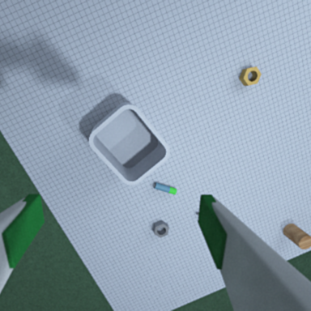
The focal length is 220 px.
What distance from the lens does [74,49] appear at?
39.4 cm

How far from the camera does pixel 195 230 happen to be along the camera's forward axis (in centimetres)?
55.2

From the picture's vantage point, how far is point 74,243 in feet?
1.645

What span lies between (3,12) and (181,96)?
0.345 meters

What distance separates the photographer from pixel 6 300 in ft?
4.747

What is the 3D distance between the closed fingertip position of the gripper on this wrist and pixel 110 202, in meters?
0.377

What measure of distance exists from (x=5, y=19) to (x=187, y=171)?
442 millimetres

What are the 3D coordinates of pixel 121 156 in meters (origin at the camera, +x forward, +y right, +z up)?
(0.463, -0.072, -0.003)

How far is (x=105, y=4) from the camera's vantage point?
1.262ft

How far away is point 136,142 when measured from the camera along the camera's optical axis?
461 millimetres

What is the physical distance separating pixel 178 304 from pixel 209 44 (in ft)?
2.087

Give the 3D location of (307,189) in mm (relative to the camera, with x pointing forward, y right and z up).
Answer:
(577, 365, -81)

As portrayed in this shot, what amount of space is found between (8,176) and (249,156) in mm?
1273

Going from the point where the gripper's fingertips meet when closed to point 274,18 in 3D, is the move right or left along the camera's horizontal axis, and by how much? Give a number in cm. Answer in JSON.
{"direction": "right", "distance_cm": 24.6}

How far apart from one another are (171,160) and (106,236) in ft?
0.762

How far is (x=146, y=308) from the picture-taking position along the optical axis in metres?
0.593

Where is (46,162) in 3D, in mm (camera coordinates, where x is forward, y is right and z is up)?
(439, -221, -14)

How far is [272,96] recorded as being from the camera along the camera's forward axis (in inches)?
19.38

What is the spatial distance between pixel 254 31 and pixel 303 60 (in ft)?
0.407

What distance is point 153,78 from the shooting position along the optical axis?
435 millimetres
